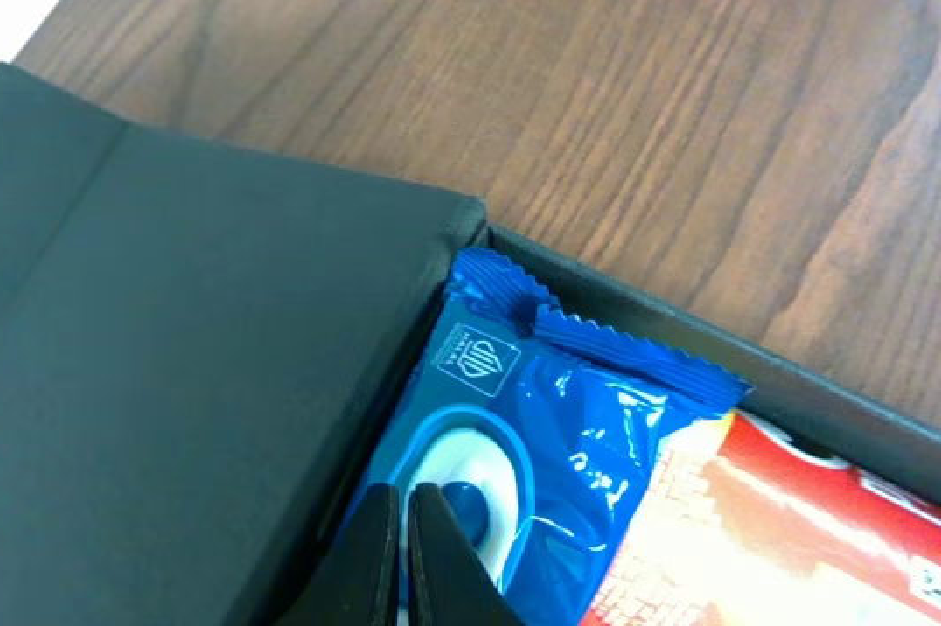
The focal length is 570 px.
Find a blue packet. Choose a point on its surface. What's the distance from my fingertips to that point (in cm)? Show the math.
Where the fingertips would meet: at (393, 513), depth ≈ 9.5 cm
Blue packet: at (544, 401), depth ≈ 9.9 cm
Forward = object depth - fingertip depth = 9.9 - 9.5 = 0.4 cm
Right of the fingertips ≈ 2.6 cm
Down from the fingertips ≈ -1.8 cm
Straight-line distance = sqrt(forward^2 + right^2 + down^2) = sqrt(0.4^2 + 2.6^2 + (-1.8)^2) = 3.2 cm
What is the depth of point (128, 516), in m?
0.139
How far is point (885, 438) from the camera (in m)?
0.115
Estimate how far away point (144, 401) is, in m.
0.155
